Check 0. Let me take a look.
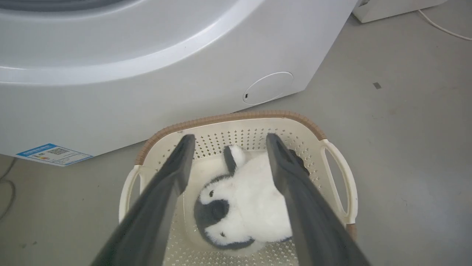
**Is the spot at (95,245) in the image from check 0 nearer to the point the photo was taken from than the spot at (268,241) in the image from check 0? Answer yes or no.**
no

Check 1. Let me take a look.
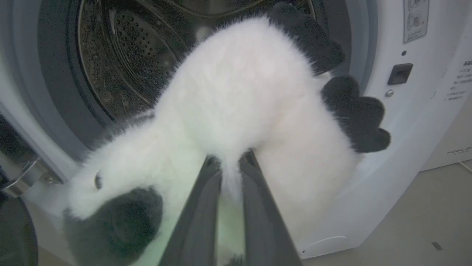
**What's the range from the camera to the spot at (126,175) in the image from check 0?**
roughly 42.7 centimetres

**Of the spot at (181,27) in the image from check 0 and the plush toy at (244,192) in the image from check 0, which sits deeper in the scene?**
the plush toy at (244,192) in the image from check 0

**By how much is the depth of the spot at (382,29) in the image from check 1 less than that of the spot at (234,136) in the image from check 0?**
20.1 centimetres

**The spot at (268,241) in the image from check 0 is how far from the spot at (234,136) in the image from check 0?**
roughly 18.8 centimetres

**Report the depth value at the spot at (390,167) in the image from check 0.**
roughly 39.7 centimetres

